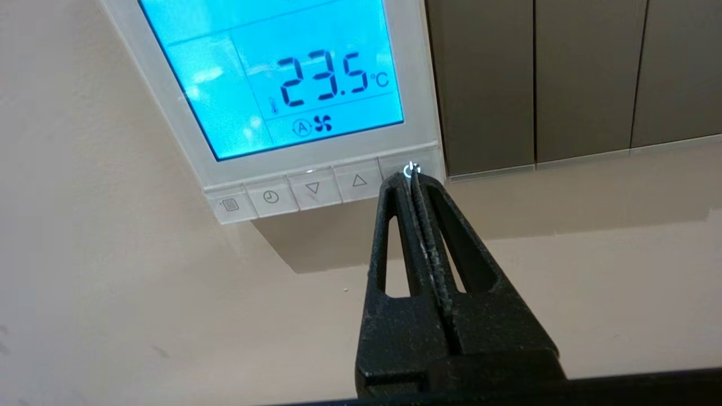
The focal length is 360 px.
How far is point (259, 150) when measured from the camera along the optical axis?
0.380 feet

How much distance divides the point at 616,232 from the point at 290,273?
136 mm

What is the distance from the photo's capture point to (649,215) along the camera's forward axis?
14.2 centimetres

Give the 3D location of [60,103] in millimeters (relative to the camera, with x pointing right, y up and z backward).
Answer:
(-104, 35, -126)

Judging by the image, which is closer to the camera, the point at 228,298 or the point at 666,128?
the point at 666,128

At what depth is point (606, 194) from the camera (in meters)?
0.137

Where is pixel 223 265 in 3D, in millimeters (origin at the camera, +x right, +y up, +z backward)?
(-61, -27, -161)

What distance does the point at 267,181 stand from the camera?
4.74 inches

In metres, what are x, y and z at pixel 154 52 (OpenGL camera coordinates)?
(-0.057, 0.042, -0.100)

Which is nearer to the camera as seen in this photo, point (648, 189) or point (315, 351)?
point (648, 189)

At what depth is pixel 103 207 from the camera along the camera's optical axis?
148 mm

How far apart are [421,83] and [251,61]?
0.047 m

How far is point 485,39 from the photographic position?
9.7cm

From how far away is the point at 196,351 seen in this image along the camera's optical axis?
0.193 meters

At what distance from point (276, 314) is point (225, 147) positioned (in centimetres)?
9.4

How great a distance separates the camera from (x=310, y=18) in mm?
96

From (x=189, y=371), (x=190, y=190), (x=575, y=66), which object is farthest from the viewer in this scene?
(x=189, y=371)

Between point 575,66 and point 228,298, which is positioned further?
point 228,298

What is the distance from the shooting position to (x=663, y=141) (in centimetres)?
10.7

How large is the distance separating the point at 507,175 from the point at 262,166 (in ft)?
0.286

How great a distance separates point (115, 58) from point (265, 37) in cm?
5.7

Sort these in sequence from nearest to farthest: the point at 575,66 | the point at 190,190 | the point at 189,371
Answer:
1. the point at 575,66
2. the point at 190,190
3. the point at 189,371

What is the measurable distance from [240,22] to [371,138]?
0.048 metres
